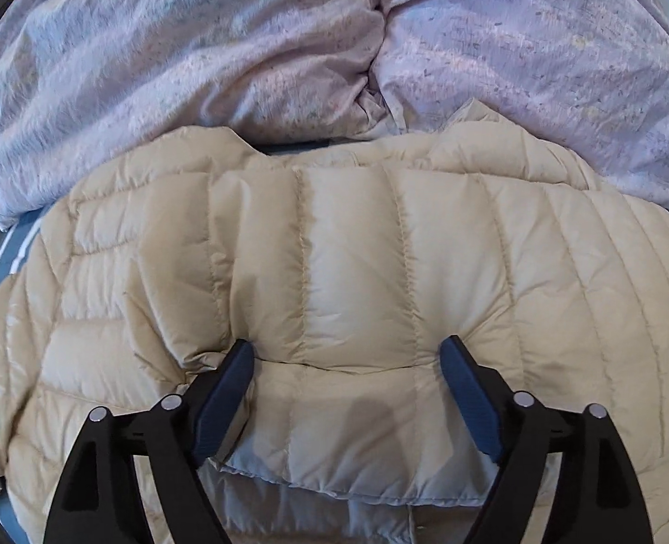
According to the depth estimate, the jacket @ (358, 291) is 0.118 m from the camera.
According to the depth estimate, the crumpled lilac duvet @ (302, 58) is 0.167 m from the camera.
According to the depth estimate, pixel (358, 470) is 0.083 m from the camera.
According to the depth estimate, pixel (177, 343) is 0.103 m from the camera.
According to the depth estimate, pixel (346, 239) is 0.126 m from the camera.
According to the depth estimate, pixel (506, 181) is 0.147 m from the camera.
